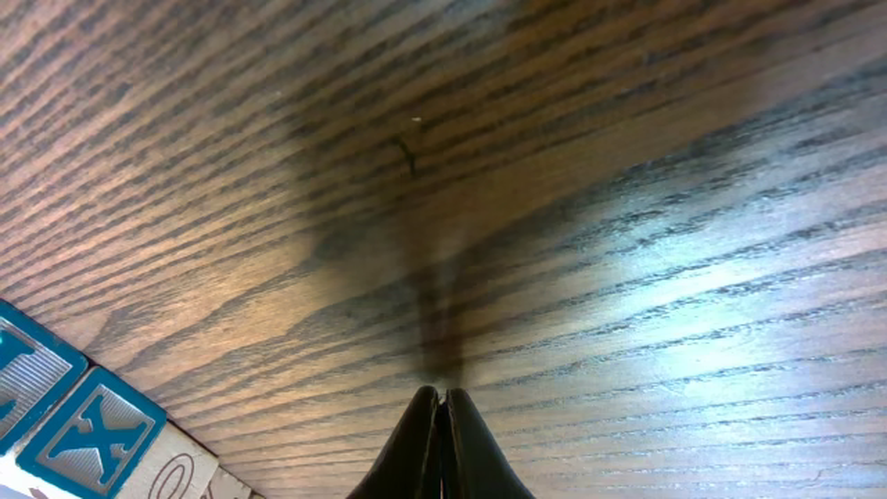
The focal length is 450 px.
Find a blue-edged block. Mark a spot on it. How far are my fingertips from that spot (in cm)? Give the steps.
Where the fingertips would meet: at (439, 412), depth ≈ 9.5 cm
Blue-edged block: at (88, 445), depth ≈ 12.9 cm
Forward = object depth − fingertip depth = 12.9 − 9.5 = 3.4 cm
Right of the fingertips ≈ -10.2 cm
Down from the fingertips ≈ 2.3 cm
Distance = √(forward² + right² + down²) = √(3.4² + (-10.2)² + 2.3²) = 11.0 cm
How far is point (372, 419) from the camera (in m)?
0.119
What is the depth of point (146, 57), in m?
0.061
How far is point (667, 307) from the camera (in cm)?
7.1
